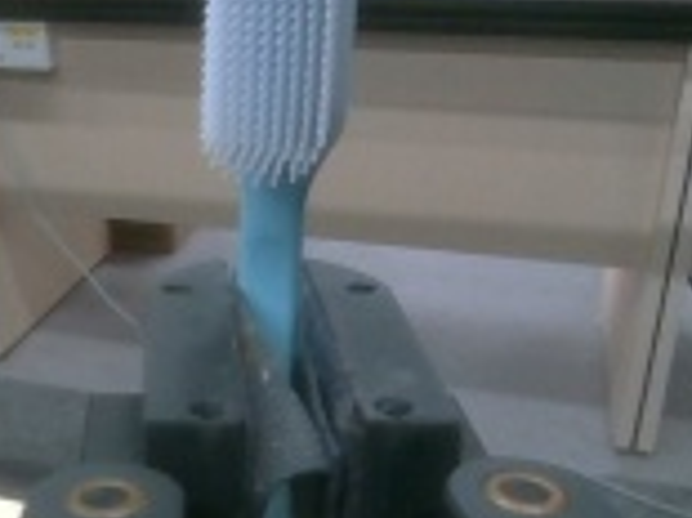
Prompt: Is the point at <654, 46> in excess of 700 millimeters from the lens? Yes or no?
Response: yes

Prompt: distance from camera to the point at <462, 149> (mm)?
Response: It's about 1496 millimeters away.

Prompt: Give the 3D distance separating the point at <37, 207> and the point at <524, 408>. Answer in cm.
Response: 93.8 centimeters or so.

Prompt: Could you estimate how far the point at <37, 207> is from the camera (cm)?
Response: Its depth is about 169.7 centimeters.

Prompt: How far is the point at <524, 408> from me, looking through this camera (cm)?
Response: It's 178.0 centimeters away.

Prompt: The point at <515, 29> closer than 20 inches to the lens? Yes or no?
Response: no

